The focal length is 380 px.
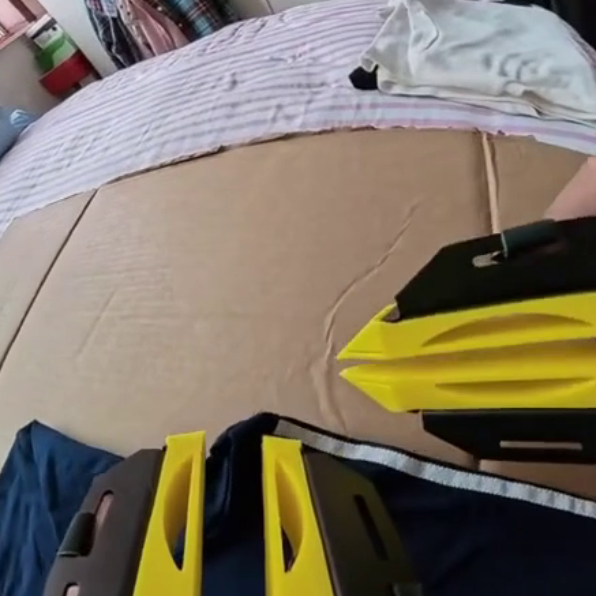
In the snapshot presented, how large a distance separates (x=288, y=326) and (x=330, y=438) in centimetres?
10.8

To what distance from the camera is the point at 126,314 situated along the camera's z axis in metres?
0.397

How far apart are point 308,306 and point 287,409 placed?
9.3 centimetres

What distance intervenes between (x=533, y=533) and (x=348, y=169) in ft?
1.222

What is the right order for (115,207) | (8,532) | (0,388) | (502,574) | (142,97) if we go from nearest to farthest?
(502,574) → (8,532) → (0,388) → (115,207) → (142,97)

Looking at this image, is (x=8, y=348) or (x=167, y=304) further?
(x=8, y=348)

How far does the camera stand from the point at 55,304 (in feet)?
1.526

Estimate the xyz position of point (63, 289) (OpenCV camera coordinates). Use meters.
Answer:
(-0.318, -0.031, 0.479)

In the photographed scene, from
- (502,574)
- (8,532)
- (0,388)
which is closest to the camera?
(502,574)

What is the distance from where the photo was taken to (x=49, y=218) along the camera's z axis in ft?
2.116

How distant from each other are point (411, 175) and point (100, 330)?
37.0 cm

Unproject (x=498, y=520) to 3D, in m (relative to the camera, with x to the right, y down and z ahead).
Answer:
(0.123, 0.115, 0.183)

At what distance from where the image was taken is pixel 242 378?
0.995 ft

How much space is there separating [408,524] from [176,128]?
0.763 meters

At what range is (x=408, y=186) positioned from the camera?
1.268 ft

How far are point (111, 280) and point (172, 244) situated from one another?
0.090 metres

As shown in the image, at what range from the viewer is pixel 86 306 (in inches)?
17.05

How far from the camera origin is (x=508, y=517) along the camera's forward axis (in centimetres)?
18.2

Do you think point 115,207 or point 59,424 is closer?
point 59,424

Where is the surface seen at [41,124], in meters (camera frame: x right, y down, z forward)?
(-0.973, -0.806, 1.345)

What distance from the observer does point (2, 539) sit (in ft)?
0.836

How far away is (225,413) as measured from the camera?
286 millimetres

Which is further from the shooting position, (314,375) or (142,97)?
(142,97)
